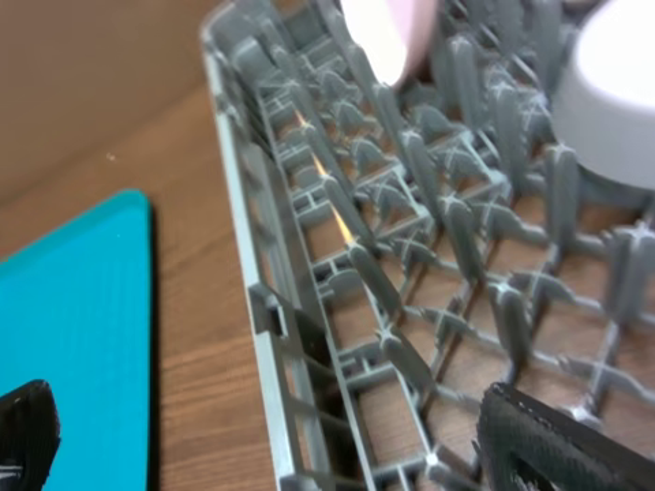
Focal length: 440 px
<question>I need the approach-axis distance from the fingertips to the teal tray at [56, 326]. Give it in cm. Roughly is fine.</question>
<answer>32 cm</answer>
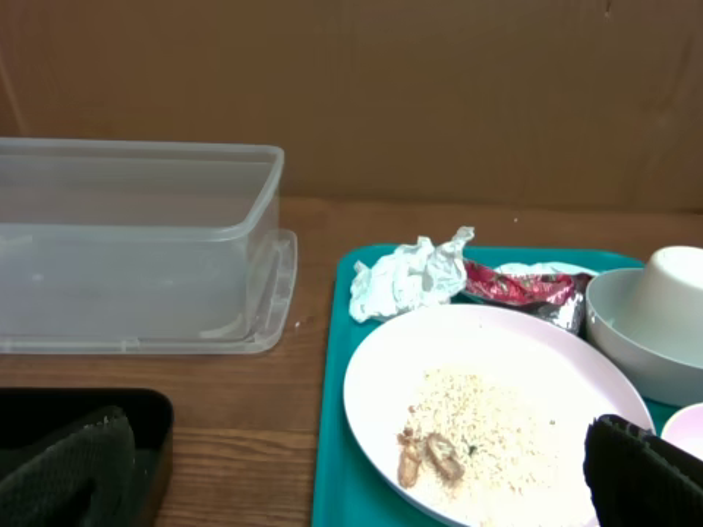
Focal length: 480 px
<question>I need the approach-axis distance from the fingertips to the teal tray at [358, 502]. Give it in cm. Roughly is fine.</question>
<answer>10 cm</answer>
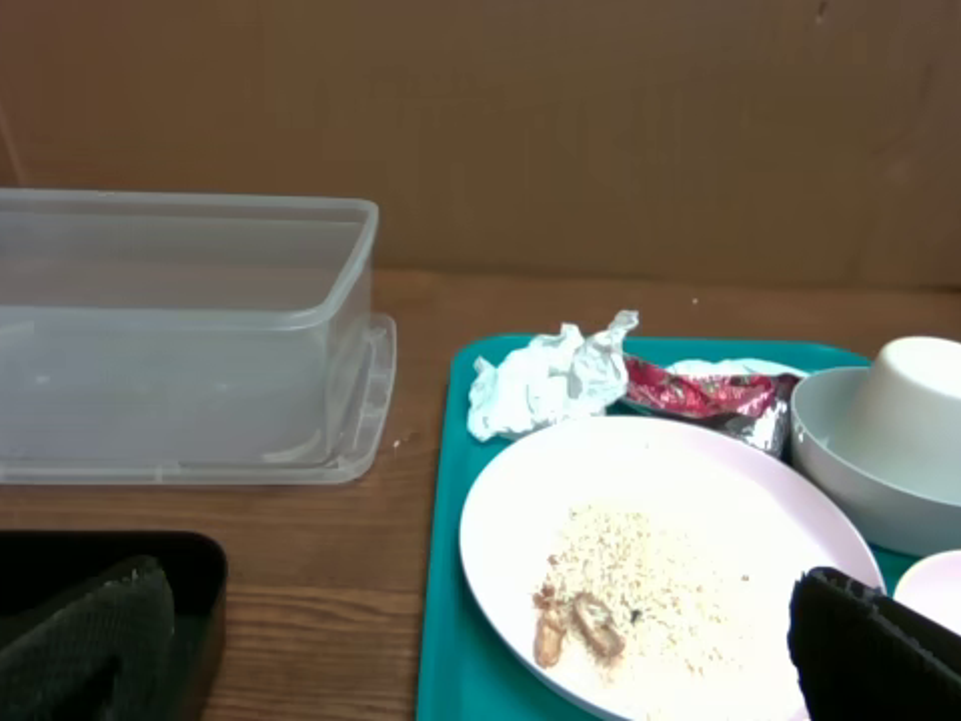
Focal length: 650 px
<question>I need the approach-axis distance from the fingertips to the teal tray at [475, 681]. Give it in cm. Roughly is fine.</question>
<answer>10 cm</answer>
